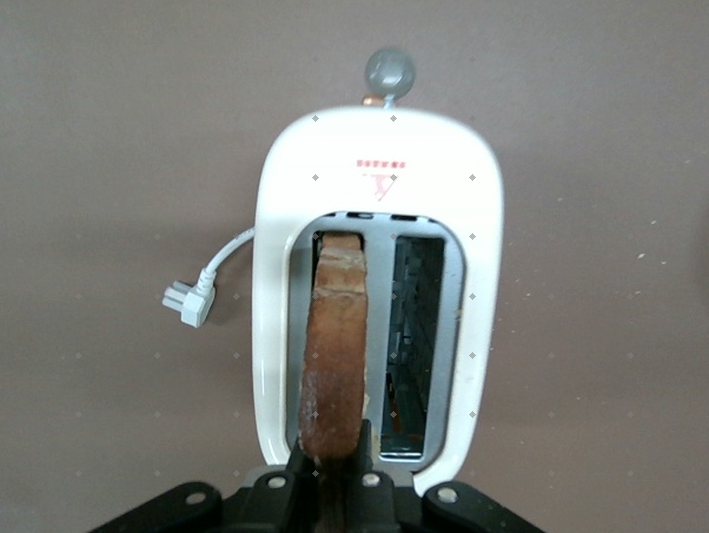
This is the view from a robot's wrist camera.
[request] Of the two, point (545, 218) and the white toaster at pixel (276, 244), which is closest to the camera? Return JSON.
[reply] {"result": "white toaster at pixel (276, 244)"}
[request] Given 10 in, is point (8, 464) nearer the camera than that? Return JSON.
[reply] {"result": false}
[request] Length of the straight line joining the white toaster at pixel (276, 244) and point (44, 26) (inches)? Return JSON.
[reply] {"result_in": 11.5}
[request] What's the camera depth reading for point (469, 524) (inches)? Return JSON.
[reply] {"result_in": 3.8}
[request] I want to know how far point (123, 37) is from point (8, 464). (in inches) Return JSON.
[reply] {"result_in": 16.1}
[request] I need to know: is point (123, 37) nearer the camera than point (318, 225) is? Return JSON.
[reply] {"result": false}
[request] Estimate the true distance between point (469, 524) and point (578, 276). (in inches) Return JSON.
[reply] {"result_in": 13.7}
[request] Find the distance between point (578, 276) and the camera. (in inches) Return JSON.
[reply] {"result_in": 15.6}
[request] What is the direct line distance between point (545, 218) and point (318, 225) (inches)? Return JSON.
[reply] {"result_in": 9.5}
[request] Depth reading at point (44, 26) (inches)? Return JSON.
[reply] {"result_in": 13.9}
